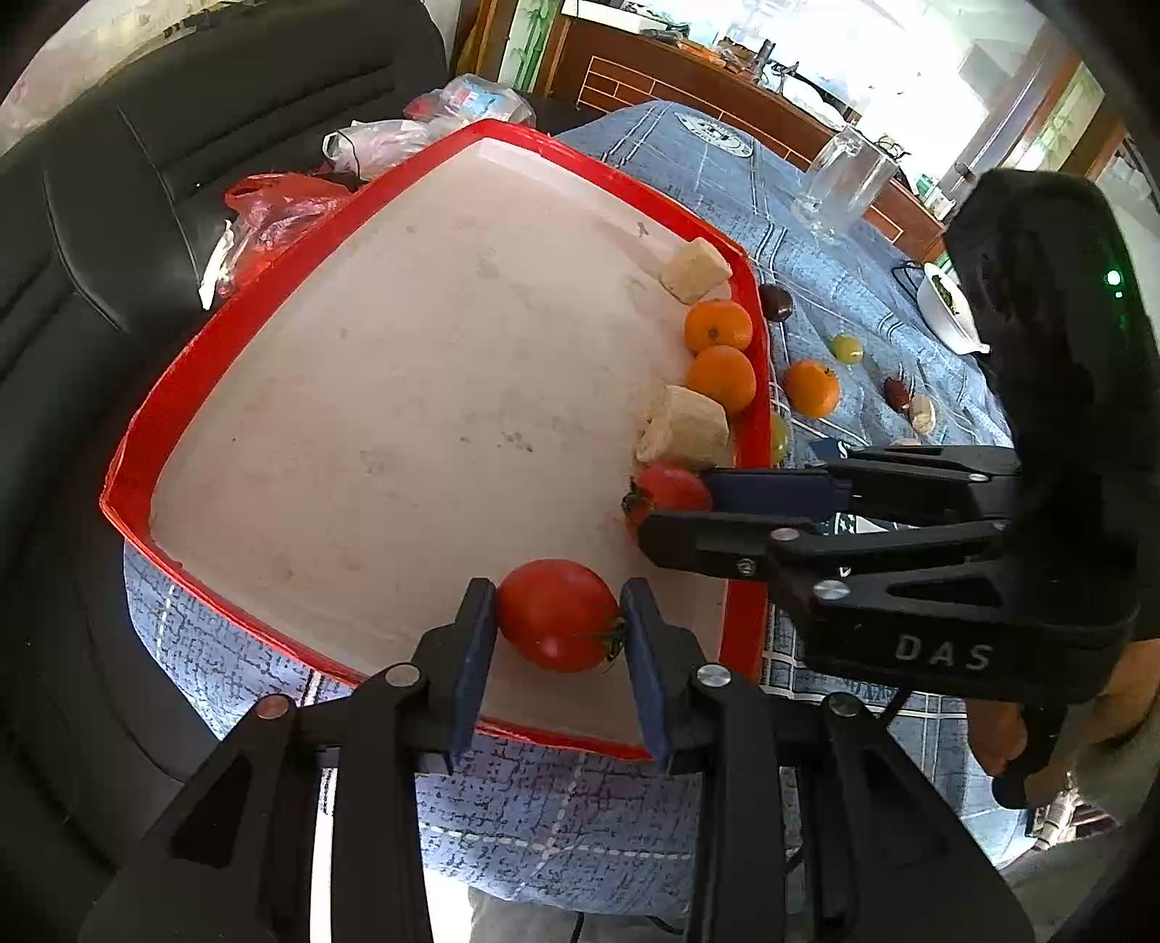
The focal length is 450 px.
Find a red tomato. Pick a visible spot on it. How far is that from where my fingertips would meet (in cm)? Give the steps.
Where the fingertips would meet: at (558, 593), depth ≈ 13.1 cm
Red tomato: at (557, 610), depth ≈ 10.4 cm
Ahead = object depth − fingertip depth = 10.4 − 13.1 = -2.7 cm
Right of the fingertips ≈ 0.0 cm
Down from the fingertips ≈ -0.3 cm
Total distance = √(ahead² + right² + down²) = √((-2.7)² + 0.0² + (-0.3)²) = 2.7 cm
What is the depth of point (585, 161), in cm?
23.7
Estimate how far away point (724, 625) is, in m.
0.148
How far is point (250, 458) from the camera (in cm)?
12.0
